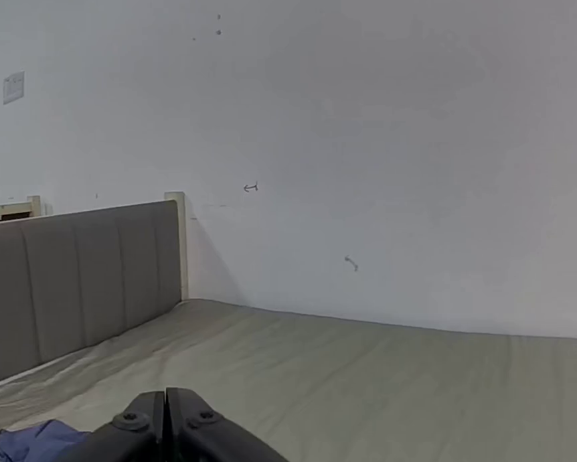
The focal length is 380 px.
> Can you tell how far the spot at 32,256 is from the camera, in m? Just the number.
0.712
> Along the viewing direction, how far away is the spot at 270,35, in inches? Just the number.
44.1
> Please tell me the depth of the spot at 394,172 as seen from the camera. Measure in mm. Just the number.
1073
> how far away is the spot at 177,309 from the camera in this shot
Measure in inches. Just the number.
47.5
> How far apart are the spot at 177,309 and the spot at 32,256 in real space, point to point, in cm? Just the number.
57.2
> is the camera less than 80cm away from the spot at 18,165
no
